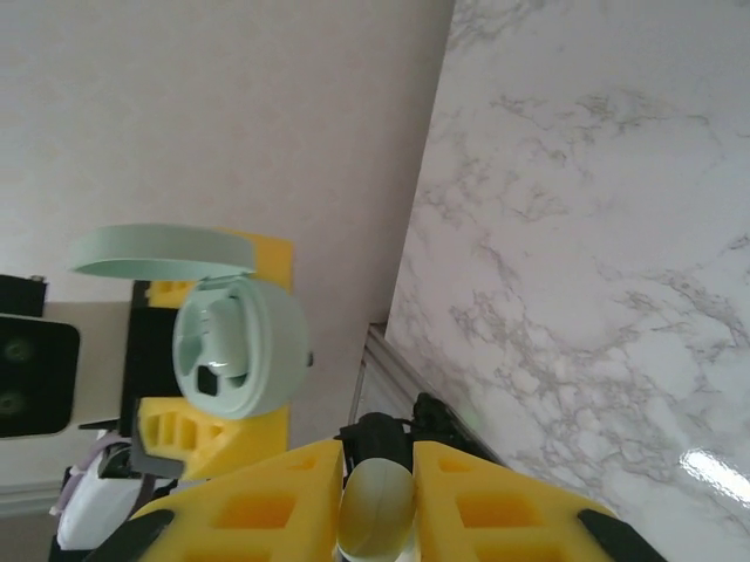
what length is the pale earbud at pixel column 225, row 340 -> Around 2.0 centimetres
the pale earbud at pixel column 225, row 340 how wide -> Around 1.2 centimetres
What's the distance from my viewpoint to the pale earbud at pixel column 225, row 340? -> Around 11.8 centimetres
